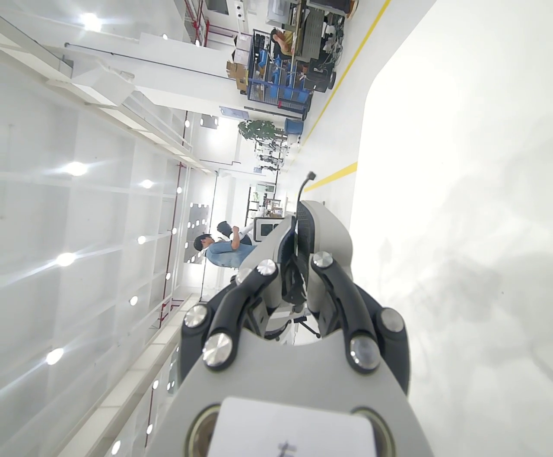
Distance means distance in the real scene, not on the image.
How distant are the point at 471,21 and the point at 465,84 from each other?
78mm

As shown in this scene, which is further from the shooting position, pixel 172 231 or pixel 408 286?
pixel 172 231

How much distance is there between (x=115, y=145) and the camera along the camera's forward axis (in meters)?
4.405

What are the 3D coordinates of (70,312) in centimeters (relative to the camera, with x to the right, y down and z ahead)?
(-405.5, 178.9, 349.2)

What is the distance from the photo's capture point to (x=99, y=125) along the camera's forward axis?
13.283ft

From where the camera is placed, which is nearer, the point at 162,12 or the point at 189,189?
the point at 162,12

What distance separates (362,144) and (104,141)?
575.9 centimetres

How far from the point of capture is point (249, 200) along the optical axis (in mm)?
7111

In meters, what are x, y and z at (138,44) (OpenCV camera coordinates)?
(-3.256, -3.568, 4.062)

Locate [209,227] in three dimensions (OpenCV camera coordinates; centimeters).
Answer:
(-307.1, 50.3, 707.4)

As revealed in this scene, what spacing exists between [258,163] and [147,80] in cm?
368.6

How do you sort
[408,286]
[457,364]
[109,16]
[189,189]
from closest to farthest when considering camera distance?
[457,364]
[408,286]
[109,16]
[189,189]

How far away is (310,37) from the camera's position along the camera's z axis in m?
3.095

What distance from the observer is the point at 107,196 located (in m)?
4.194

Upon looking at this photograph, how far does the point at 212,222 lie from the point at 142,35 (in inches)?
200.62

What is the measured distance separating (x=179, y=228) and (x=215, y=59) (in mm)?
5140

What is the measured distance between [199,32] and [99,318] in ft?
26.812

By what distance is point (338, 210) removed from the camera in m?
2.230

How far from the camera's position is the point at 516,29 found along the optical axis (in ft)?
0.590

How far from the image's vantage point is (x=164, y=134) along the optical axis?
5.099 metres

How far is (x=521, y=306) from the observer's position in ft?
0.495

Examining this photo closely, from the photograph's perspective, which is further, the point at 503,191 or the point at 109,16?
the point at 109,16

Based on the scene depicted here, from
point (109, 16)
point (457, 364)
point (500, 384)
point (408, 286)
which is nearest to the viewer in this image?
point (500, 384)
